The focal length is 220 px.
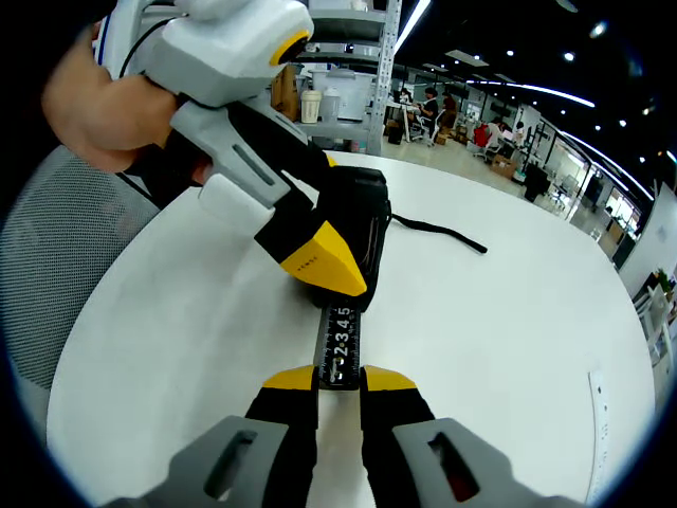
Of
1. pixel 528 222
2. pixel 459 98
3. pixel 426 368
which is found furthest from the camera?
pixel 459 98

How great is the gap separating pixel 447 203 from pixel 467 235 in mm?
78

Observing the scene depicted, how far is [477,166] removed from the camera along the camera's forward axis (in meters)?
3.313

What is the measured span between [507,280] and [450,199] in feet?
0.566

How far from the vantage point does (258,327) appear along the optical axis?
143mm

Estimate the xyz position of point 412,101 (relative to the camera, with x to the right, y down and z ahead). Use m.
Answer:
(1.369, -3.120, 3.401)

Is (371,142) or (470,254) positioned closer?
(470,254)

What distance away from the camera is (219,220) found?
0.745ft

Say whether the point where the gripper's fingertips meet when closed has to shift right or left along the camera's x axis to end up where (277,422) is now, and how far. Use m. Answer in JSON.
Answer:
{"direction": "left", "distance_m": 0.025}

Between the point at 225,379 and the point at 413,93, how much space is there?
18.311 ft

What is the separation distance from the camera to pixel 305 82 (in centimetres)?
84.3

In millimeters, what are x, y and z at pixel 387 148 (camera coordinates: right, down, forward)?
(706, -1729, 3096)

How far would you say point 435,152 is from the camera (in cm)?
336.4

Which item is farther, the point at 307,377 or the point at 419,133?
the point at 419,133

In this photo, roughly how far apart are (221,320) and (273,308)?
4.1 cm

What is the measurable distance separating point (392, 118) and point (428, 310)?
13.814 feet

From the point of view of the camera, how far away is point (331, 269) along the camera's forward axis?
134 mm

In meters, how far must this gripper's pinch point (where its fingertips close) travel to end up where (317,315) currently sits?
0.043

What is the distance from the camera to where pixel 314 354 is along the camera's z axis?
0.442 feet

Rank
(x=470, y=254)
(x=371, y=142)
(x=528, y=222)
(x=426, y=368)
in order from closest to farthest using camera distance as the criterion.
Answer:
1. (x=426, y=368)
2. (x=470, y=254)
3. (x=528, y=222)
4. (x=371, y=142)

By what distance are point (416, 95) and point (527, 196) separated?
10.731ft

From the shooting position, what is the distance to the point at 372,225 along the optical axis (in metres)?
0.138

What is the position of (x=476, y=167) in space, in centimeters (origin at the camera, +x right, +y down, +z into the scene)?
(241.4, -167.0, 323.7)

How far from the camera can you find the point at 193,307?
0.145 meters

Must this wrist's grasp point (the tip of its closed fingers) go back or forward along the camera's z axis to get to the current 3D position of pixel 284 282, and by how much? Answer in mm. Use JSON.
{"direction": "forward", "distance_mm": 50}

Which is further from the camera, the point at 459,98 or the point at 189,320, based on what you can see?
the point at 459,98

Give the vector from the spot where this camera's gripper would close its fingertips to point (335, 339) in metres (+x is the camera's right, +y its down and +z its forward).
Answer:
(-0.008, -0.014, 0.006)
